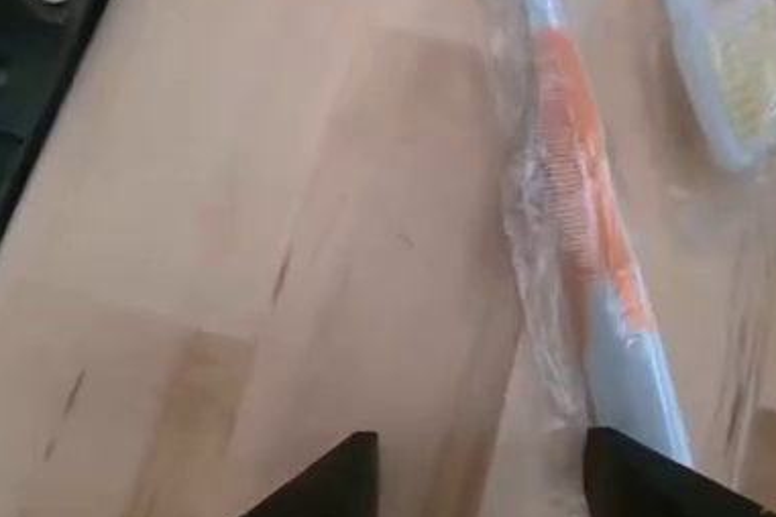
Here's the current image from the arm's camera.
If you scanned the image starting at its right edge, which would you reach last, the orange-handled toothbrush at (591, 241) or the yellow-bristled toothbrush at (742, 58)?
A. the orange-handled toothbrush B. the yellow-bristled toothbrush
Answer: A.
If the image is given a quarter turn counterclockwise, would the orange-handled toothbrush at (591, 241) end up below or above the yellow-bristled toothbrush at (742, 58)?
A. above B. below
Answer: B.
